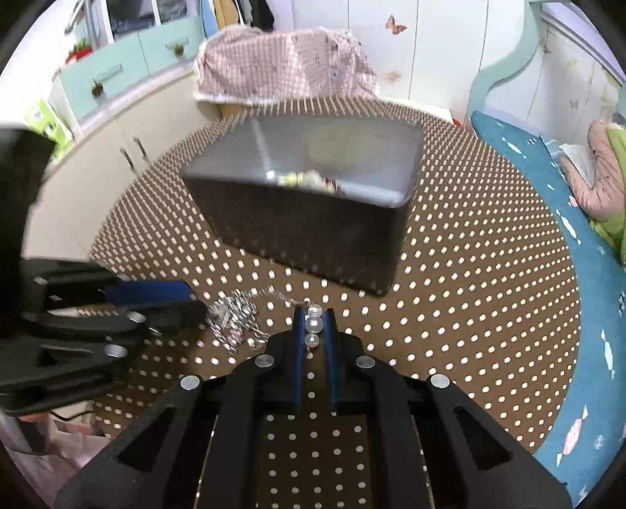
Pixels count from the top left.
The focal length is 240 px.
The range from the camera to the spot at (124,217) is 9.1 in.
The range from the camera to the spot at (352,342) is 3.7 in.
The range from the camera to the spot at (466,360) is 4.7 in.
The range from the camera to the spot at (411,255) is 6.7 in.
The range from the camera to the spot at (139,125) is 25.1 in.
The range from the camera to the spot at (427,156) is 9.7 in.
